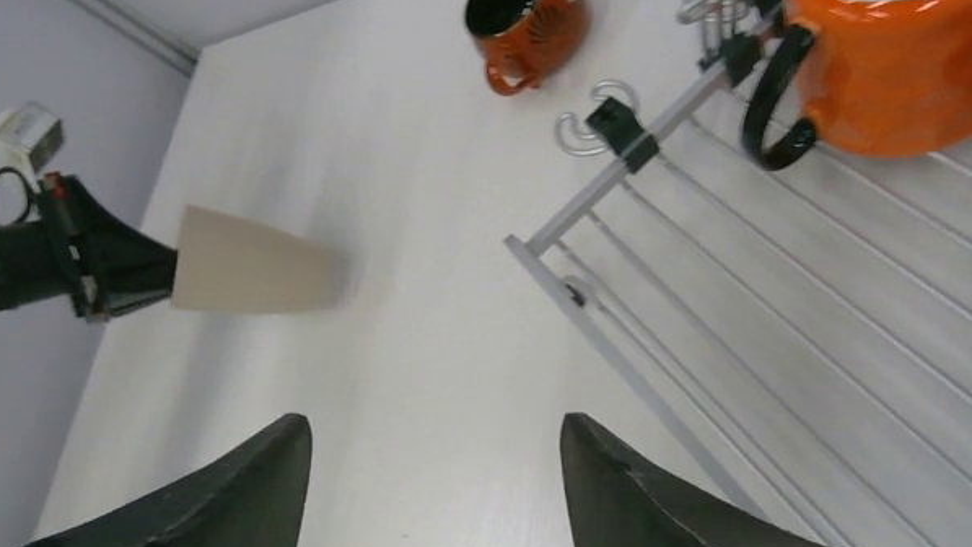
If the gripper must avoid moving toward the mug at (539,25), should it shift right or left in the camera image?
left

Should a stitched panorama frame go on the left or right edge to reveal more space on the side of the gripper opposite the mug?
left

